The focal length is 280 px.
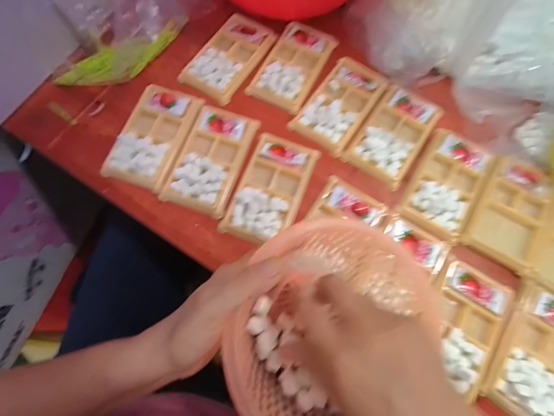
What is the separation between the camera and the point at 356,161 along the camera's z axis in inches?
14.12

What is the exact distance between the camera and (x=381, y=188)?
0.356 metres

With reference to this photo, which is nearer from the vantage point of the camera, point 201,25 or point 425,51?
point 425,51

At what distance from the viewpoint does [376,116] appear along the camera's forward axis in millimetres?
372

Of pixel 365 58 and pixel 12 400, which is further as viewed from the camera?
pixel 365 58

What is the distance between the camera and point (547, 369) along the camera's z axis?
0.287 m

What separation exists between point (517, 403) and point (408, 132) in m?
0.311

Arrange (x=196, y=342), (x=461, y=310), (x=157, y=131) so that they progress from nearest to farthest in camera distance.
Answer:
1. (x=196, y=342)
2. (x=461, y=310)
3. (x=157, y=131)

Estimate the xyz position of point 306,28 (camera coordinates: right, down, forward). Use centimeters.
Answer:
(4.3, -26.0, 40.5)

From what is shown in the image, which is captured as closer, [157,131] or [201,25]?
[157,131]

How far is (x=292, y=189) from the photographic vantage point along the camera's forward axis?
1.118 feet

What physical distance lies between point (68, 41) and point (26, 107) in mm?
107

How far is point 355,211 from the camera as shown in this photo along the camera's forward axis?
13.03 inches

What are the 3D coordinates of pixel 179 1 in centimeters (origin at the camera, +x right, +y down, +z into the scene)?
(-13.7, -28.9, 39.2)

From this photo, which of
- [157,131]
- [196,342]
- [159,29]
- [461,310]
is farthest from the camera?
[159,29]

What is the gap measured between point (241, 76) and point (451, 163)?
298 millimetres

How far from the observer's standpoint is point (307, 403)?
228 mm

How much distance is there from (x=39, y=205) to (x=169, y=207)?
1.030 feet

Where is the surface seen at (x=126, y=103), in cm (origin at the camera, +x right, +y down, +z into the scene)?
(-20.5, -14.2, 38.0)

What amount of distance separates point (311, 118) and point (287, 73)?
0.234 ft

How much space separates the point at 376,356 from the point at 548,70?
17.89 inches

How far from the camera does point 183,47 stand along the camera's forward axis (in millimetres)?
419

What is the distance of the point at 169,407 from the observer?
279mm
